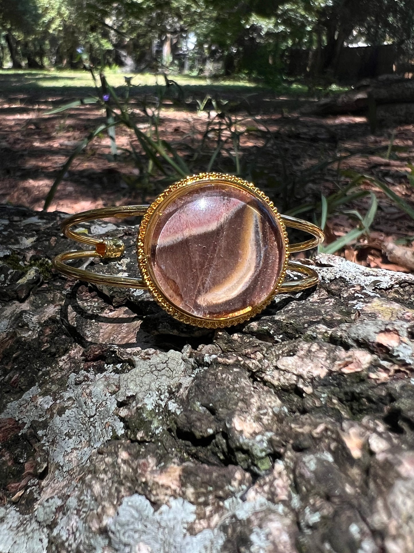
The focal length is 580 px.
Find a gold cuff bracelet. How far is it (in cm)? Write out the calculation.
Pixel: (203, 250)
Edge pixels: (55, 257), (318, 244)
Size in the image = √((318 − 55)² + (257 − 244)²) = 263 px
Physical size ≈ 6.1 cm
Distance = focal length × physical size ÷ size in the image = 580 × 6.1 ÷ 263 = 13.5 cm
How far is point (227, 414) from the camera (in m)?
0.11
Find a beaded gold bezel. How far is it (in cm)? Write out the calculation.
Pixel: (145, 262)
Edge pixels: (195, 325), (217, 172)
Size in the image = √((217 − 195)² + (325 − 172)²) = 155 px
Physical size ≈ 3.6 cm
Distance = focal length × physical size ÷ size in the image = 580 × 3.6 ÷ 155 = 13.5 cm
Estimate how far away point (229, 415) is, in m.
0.11
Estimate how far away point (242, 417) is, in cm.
11.0
